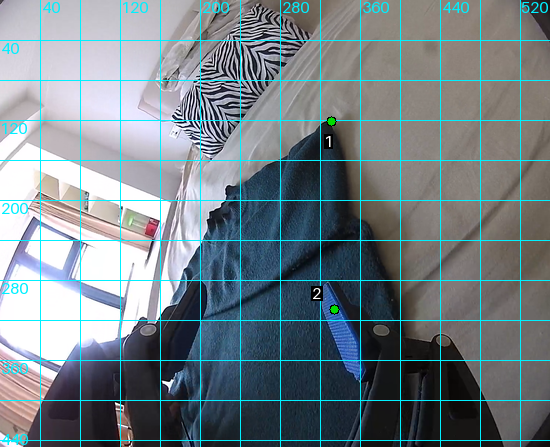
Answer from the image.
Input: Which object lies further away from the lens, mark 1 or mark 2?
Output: mark 1
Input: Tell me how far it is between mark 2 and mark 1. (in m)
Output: 0.229 m
